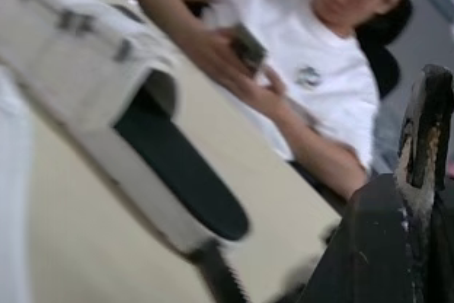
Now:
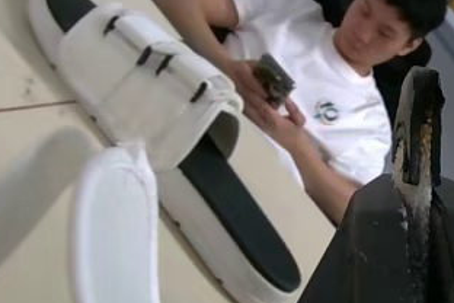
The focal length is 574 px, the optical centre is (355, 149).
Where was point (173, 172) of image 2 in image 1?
[107, 131]
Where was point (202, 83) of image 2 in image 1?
[125, 41]
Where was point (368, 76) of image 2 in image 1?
[349, 38]
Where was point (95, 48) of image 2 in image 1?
[15, 16]
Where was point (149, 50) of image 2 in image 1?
[68, 13]
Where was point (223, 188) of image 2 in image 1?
[165, 147]
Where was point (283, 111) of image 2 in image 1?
[262, 81]
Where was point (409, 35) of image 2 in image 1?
out of view
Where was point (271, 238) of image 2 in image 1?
[218, 191]
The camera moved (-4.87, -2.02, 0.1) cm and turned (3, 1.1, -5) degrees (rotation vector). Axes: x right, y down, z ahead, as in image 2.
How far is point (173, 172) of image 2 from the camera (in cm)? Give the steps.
Match in image 1: (107, 131)
Lens distortion: small
Corrected for the turn = (107, 131) rotated by (-3, -1.1, 5) degrees = (95, 139)
Disparity in x = 95 − 173 = -78 px
Pixels from centre = 95 − 355 = -260 px
Depth = (focal length × move right − pixels from centre × move ahead) / disparity = (574 × (-4.87) − (-260) × 0.1) / (-78) = (-2795.38 − (-26)) / (-78) = -2769.38 / (-78) = 35.5 cm
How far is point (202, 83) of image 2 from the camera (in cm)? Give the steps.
Match in image 1: (125, 41)
Lens distortion: small
Corrected for the turn = (125, 41) rotated by (-3, -1.1, 5) degrees = (123, 51)
Disparity in x = 123 − 202 = -79 px
Pixels from centre = 123 − 355 = -232 px
Depth = (focal length × move right − pixels from centre × move ahead) / disparity = (574 × (-4.87) − (-232) × 0.1) / (-79) = (-2795.38 − (-23.2)) / (-79) = -2772.18 / (-79) = 35.1 cm
